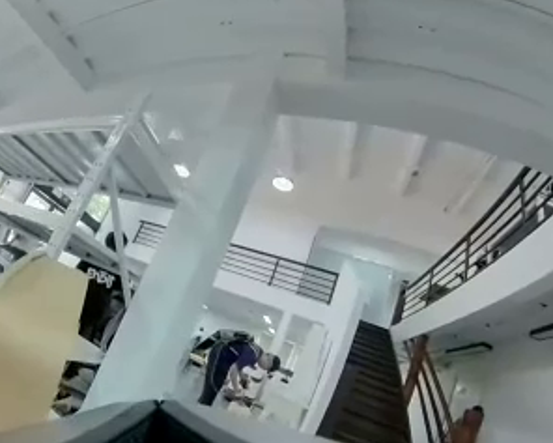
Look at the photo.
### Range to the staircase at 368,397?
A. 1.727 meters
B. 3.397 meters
B. 3.397 meters

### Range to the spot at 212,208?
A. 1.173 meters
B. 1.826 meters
A. 1.173 meters

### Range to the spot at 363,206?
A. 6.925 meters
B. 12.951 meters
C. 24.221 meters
A. 6.925 meters

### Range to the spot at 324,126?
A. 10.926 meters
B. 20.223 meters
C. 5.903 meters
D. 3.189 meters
C. 5.903 meters

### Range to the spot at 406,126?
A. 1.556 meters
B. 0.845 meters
A. 1.556 meters

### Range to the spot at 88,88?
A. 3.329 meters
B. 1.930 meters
B. 1.930 meters

